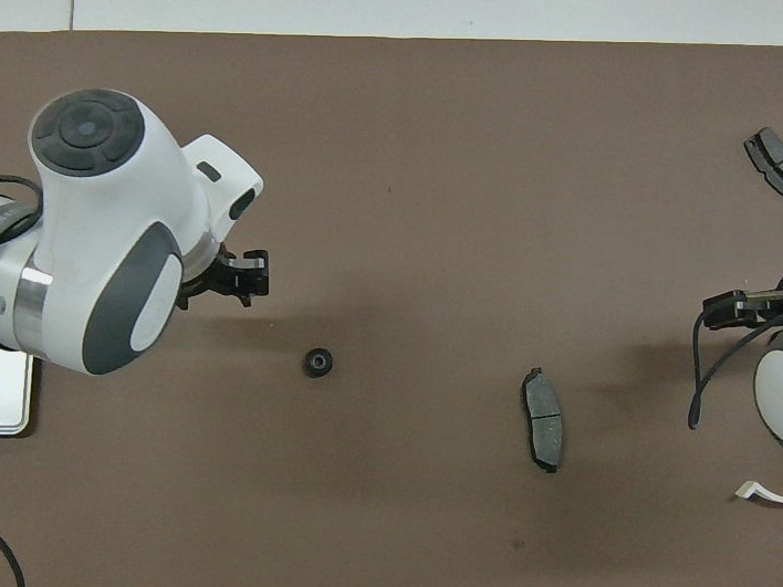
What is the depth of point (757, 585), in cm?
84.8
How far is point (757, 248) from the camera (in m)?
0.895
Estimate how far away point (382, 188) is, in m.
0.900
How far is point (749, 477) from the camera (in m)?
0.856
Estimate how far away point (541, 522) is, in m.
0.853
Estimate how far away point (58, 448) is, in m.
0.851
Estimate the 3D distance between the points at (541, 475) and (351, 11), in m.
0.605
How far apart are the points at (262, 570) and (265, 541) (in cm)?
3.3
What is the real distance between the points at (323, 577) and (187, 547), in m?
0.156
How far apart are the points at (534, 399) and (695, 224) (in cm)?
28.6
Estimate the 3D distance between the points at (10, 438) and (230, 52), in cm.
52.2
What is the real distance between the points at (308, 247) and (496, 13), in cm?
37.4
